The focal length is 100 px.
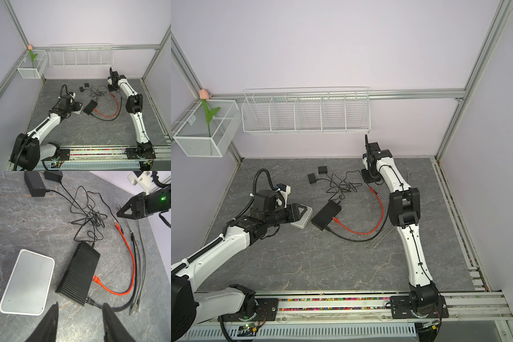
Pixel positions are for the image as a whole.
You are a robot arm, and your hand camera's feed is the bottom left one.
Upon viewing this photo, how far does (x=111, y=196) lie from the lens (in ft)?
1.522

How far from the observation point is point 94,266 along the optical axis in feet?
0.860

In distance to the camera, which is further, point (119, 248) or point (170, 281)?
point (170, 281)

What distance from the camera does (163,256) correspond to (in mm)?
615

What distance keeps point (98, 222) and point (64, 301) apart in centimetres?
27.5

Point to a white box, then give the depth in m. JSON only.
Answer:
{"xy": [27, 285], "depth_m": 0.170}

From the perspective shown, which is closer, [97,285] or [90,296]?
[90,296]

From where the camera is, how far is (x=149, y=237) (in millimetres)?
583

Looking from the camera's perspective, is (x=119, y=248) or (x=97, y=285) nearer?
(x=97, y=285)

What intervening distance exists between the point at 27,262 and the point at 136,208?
1.088 ft

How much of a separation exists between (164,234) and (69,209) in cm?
60.8

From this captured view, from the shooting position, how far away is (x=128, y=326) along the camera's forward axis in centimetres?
31.5

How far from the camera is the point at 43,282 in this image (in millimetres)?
187

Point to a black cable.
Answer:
(120, 309)

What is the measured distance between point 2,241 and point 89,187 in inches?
14.01

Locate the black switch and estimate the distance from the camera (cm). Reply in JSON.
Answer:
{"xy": [78, 273], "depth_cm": 23.2}

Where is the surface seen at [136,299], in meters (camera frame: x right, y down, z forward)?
(0.179, 0.141, 0.359)

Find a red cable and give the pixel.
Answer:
[134,269]

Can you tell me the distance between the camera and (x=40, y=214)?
0.782 feet

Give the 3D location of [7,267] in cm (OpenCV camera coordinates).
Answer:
(-15.1, 2.1, 17.5)

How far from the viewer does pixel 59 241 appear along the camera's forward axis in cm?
25.1
